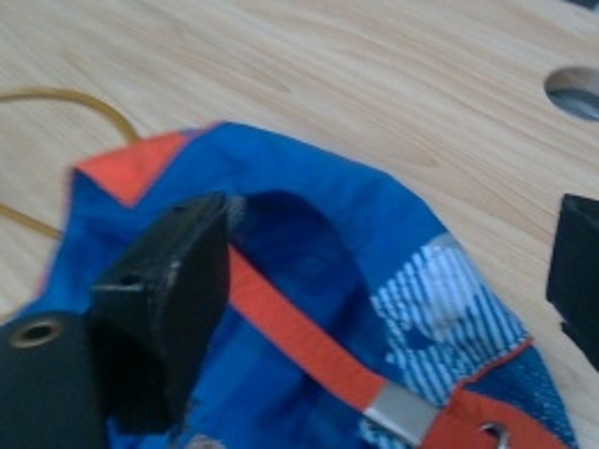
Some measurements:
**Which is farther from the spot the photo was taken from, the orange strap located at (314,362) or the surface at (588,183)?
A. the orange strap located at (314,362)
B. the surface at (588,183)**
B

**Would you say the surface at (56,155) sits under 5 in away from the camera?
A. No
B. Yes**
A

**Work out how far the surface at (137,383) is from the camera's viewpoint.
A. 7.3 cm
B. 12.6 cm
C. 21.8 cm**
A

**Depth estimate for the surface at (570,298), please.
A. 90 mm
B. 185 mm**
A

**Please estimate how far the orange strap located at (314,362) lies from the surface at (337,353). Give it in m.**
0.009 m.

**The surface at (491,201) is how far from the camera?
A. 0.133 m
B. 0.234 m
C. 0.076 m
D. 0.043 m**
B

